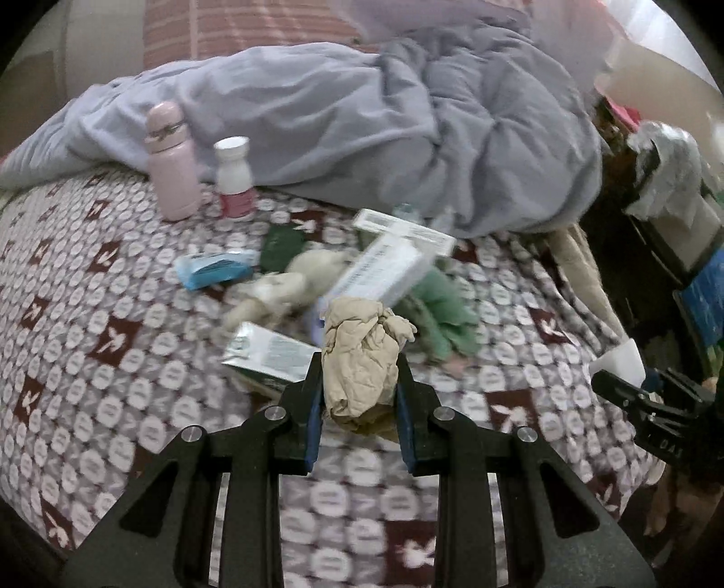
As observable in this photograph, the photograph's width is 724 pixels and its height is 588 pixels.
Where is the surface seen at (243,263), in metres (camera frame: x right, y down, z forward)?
(-0.114, -0.032, 0.262)

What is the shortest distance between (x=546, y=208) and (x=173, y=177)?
0.482 m

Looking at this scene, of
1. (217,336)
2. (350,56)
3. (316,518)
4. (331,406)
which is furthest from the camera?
(350,56)

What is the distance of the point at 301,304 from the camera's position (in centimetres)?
23.5

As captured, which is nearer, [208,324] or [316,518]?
[316,518]

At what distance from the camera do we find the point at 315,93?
0.273 m

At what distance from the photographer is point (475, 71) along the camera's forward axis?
0.883 feet

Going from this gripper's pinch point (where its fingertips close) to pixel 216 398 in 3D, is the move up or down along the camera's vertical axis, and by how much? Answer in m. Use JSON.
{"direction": "down", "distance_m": 0.044}

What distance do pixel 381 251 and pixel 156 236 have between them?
29.4cm

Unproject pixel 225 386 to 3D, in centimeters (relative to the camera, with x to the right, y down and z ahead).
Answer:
(-10.4, 7.1, 19.3)

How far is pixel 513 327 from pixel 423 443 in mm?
254

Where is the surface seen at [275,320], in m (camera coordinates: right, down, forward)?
(-0.063, 0.019, 0.206)

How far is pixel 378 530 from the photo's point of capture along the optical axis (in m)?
0.137

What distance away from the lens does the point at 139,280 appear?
0.796ft

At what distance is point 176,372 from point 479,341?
0.280 m

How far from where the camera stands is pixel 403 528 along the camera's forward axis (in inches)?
5.48

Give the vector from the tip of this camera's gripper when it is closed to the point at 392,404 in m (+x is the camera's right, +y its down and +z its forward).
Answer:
(0.013, 0.005, -0.035)

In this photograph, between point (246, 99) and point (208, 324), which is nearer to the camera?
point (208, 324)

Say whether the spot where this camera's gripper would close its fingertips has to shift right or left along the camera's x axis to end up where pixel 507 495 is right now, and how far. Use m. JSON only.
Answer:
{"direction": "right", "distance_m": 0.040}

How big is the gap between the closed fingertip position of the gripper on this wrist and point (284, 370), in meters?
0.058

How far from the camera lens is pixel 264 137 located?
30.9 centimetres

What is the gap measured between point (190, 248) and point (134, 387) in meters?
0.165

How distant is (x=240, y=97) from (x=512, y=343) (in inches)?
18.23

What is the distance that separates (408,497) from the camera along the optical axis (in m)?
0.156

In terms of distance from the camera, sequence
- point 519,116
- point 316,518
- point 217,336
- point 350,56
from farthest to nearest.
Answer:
point 350,56
point 519,116
point 217,336
point 316,518

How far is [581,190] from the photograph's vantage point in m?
0.275
